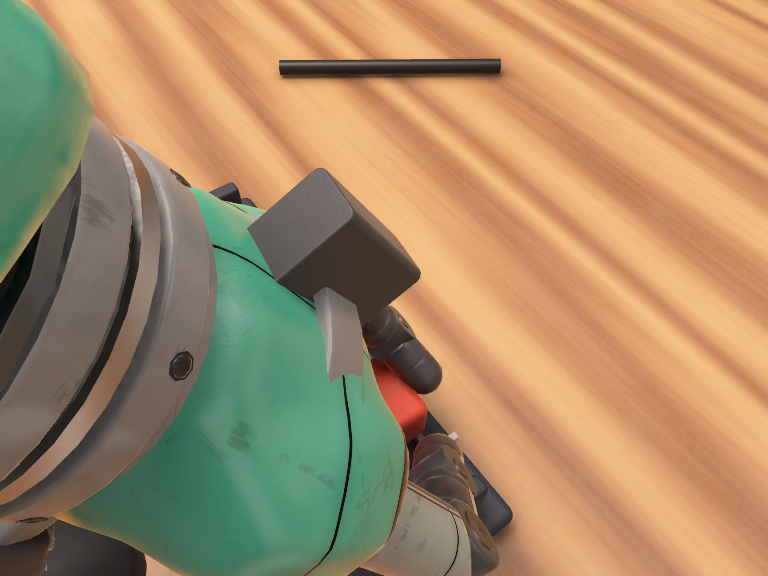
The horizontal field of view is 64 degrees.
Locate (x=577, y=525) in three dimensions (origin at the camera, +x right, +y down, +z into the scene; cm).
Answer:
(7.9, 9.7, 24.9)

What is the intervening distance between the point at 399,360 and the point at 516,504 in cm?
8.3

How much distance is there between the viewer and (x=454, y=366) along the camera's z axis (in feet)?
0.962

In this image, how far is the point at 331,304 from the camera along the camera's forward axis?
4.41 inches

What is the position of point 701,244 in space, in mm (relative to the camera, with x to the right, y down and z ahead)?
(177, -24, 341)

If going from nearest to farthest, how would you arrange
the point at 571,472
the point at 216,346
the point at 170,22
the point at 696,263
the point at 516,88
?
the point at 216,346
the point at 571,472
the point at 696,263
the point at 516,88
the point at 170,22

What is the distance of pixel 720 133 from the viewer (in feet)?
1.306

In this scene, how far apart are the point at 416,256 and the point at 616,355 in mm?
114

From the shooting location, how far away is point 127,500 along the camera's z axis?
9.0cm

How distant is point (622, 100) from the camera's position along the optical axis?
1.373 feet

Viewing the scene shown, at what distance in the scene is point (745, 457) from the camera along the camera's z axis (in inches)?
10.51

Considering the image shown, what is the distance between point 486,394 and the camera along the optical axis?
0.284 metres

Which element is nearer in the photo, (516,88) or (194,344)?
(194,344)

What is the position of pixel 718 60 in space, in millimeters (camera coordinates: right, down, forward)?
(245, -166, 448)

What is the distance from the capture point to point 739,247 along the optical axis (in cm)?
33.9

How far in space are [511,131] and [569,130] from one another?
1.50 inches

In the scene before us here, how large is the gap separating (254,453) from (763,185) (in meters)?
0.382

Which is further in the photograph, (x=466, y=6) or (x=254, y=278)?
(x=466, y=6)

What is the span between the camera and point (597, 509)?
25.3 centimetres

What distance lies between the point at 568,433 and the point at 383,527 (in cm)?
18.0

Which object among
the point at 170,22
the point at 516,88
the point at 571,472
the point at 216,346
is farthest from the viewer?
the point at 170,22

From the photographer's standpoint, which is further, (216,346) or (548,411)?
(548,411)

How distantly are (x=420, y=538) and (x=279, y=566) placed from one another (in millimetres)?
52
